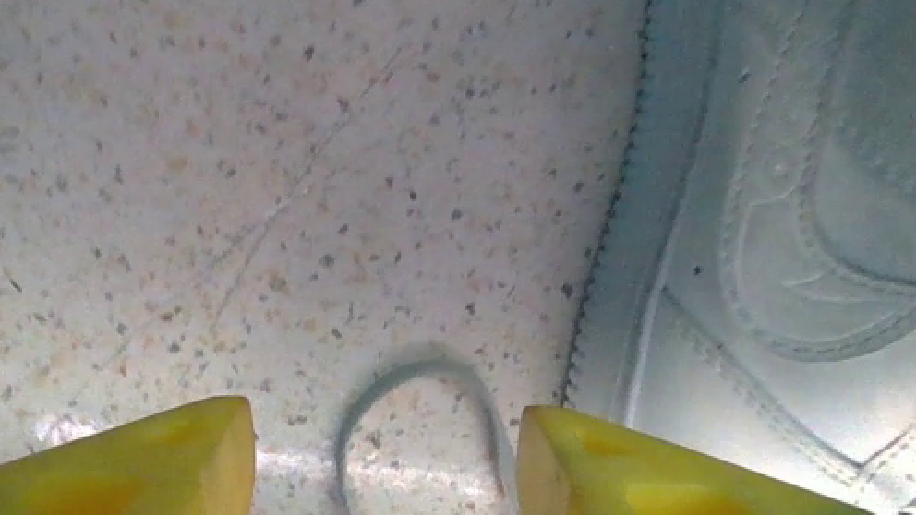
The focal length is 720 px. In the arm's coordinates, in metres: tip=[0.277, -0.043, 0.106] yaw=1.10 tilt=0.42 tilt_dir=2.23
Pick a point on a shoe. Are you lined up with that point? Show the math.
Shoe: at (772, 322)
Going straight down, the gripper lands at: (318, 275)
Error right in the image ≈ 0.086 m
Error up in the image ≈ 0.000 m
Image right, in the arm's axes = (cos(yaw), sin(yaw)) = (cos(1.10), sin(1.10)) = (0.454, 0.891)
Image up, in the arm's axes = (-sin(yaw), cos(yaw)) = (-0.891, 0.454)
Move = error right × image right + error up × image up = 0.086 × (0.454, 0.891) + 0.000 × (-0.891, 0.454) = (0.039, 0.077) m
New position = tip + move = (0.277, -0.043) + (0.039, 0.077) = (0.316, 0.034) m
Distance to move = √(0.039² + 0.077²) = 0.086 m
Lined up (within 0.02 m)? 0.086 ≥ 0.02, so no
